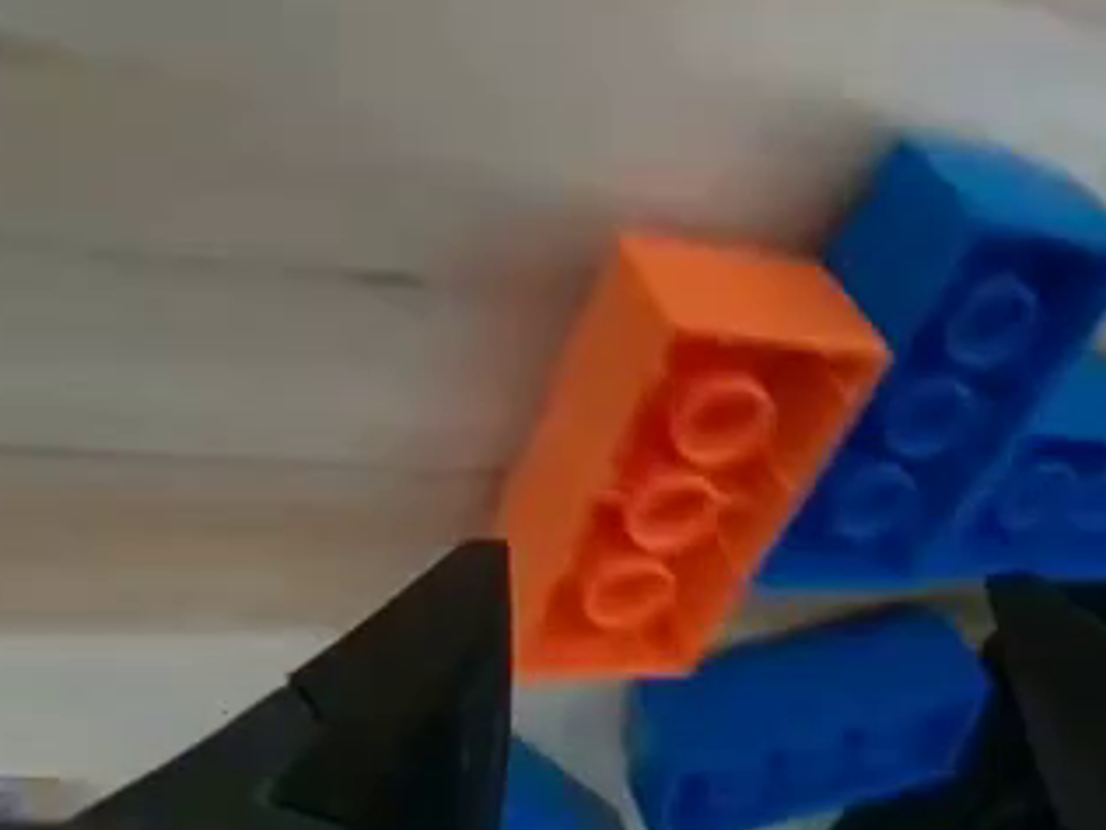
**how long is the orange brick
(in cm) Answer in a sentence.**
The maximum extent of the orange brick is roughly 6.5 cm.

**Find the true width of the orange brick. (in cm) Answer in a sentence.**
For the orange brick, the width is 3.5 cm.

